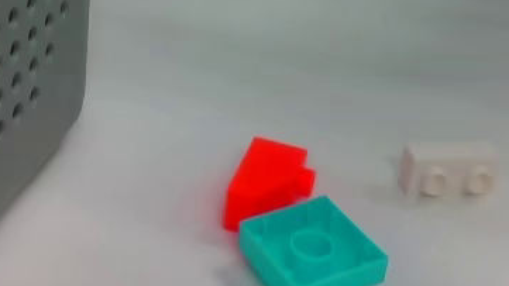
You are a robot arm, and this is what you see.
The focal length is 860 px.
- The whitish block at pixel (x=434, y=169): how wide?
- 0.7 in
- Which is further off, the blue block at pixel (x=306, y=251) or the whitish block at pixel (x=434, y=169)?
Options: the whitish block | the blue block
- the whitish block
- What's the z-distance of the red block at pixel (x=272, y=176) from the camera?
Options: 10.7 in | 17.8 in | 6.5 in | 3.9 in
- 10.7 in
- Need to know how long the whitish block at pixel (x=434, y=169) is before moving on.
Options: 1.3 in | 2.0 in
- 1.3 in
